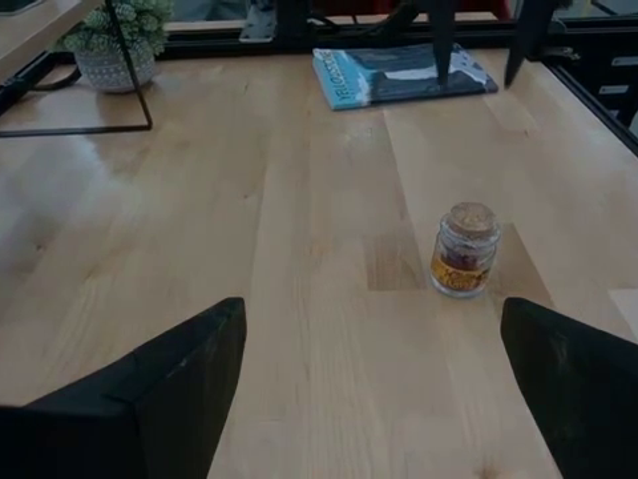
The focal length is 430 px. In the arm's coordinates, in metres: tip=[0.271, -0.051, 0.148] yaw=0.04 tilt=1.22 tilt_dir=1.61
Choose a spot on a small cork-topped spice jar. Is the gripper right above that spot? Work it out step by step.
Small cork-topped spice jar: pixel (468, 237)
Spot straight below the gripper: below the image
Error right in the image ≈ 0.074 m
Error up in the image ≈ 0.139 m
Image right, in the arm's axes = (cos(yaw), sin(yaw)) = (cos(0.04), sin(0.04)) = (0.999, 0.040)
Image up, in the arm's axes = (-sin(yaw), cos(yaw)) = (-0.040, 0.999)
Move = error right × image right + error up × image up = 0.074 × (0.999, 0.040) + 0.139 × (-0.040, 0.999) = (0.068, 0.142) m
Target = tip + move = (0.271, -0.051) + (0.068, 0.142) = (0.339, 0.091) m
Distance to move = √(0.068² + 0.142²) = 0.157 m
Lined up (within 0.02 m)? 0.157 ≥ 0.02, so no
